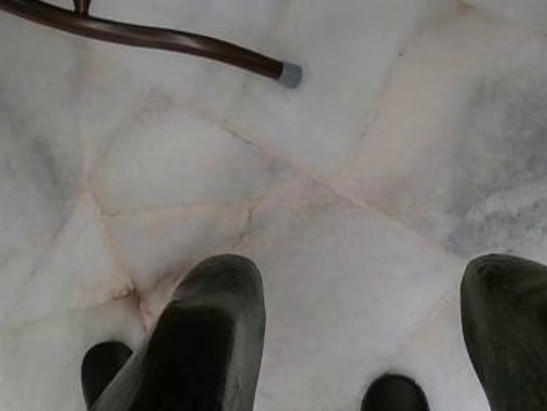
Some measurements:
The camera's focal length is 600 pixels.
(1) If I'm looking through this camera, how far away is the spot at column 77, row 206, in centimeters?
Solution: Approximately 71.5 cm.
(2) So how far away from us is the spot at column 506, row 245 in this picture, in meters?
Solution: About 0.618 m from the camera.
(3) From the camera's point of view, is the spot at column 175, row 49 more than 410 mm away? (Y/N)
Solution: Y
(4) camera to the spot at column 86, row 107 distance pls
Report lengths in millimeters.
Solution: I'd estimate 738 mm.
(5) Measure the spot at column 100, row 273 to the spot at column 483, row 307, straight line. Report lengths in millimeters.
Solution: They're about 649 mm apart.
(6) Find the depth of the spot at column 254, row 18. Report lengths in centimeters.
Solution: Somewhere near 71.6 cm.
